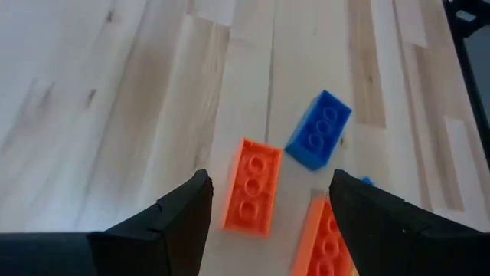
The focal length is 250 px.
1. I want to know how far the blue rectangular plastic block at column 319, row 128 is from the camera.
212 mm
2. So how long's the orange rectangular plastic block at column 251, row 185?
63 mm
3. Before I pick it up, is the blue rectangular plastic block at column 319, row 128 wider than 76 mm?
no
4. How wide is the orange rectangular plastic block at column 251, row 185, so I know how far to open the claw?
32 mm
